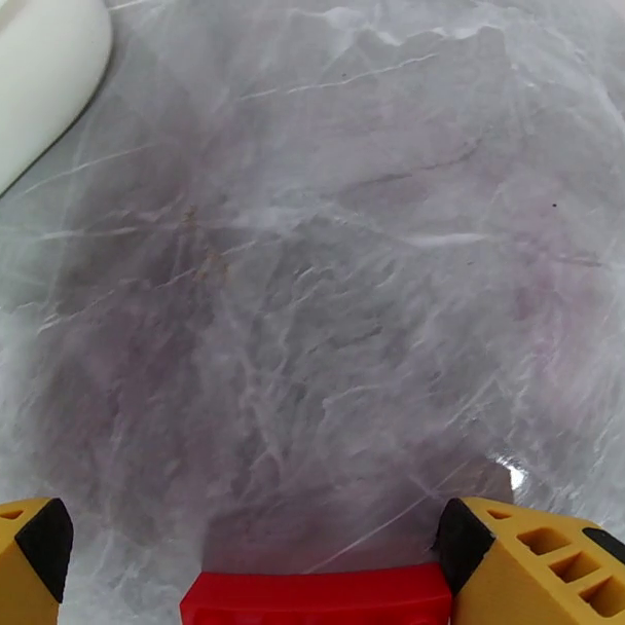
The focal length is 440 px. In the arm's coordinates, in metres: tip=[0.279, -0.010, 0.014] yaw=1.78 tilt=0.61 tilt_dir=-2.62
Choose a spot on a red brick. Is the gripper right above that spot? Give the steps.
Red brick: at (317, 599)
Spot straight below the gripper: (267, 514)
Error right in the image ≈ 0.014 m
Error up in the image ≈ -0.015 m
Image right, in the arm's axes = (cos(yaw), sin(yaw)) = (cos(1.78), sin(1.78)) = (-0.208, 0.978)
Image up, in the arm's axes = (-sin(yaw), cos(yaw)) = (-0.978, -0.208)
Move = error right × image right + error up × image up = 0.014 × (-0.208, 0.978) + (-0.015) × (-0.978, -0.208) = (0.012, 0.017) m
New position = tip + move = (0.279, -0.010) + (0.012, 0.017) = (0.291, 0.007) m
Length of the move = √(0.012² + 0.017²) = 0.021 m
Lined up (within 0.02 m)? 0.021 ≥ 0.02, so no
